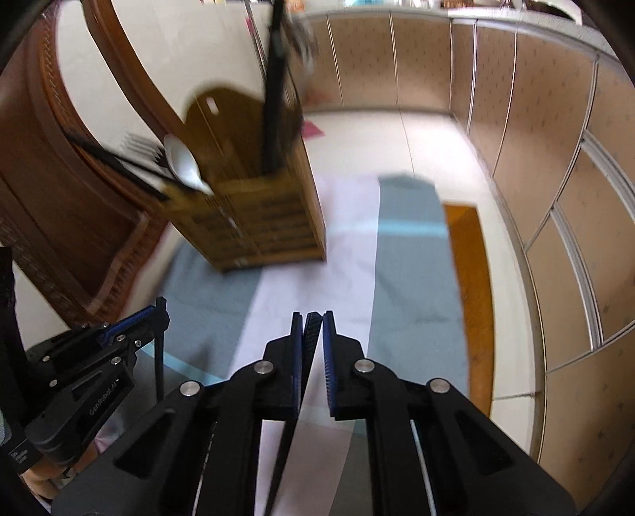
What's the distance to pixel [289, 320] from the camera position (cm)? Leave out the unit.

24.3

What's the distance to pixel [152, 150] from the camera position (cm)? Leave out the unit.

18.9

What's the distance to pixel [244, 58] from the camera position (cm)? Leave out the unit.

87.0

What's the distance to pixel [376, 93] from the camera position (cm)? Leave out the unit.

132.3

What's the distance to pixel [495, 286] from the camera position (cm)? Leave out the unit.

62.1

What's the distance to pixel [385, 143] from the camera position (cm)? Leave out the unit.

116.6

Say the depth of pixel [404, 96]. I need it in cm. Leave out the unit.

128.9

What is the direct line distance between pixel [289, 320] and pixel [376, 93] (cm)? Leave out the unit.

163.7

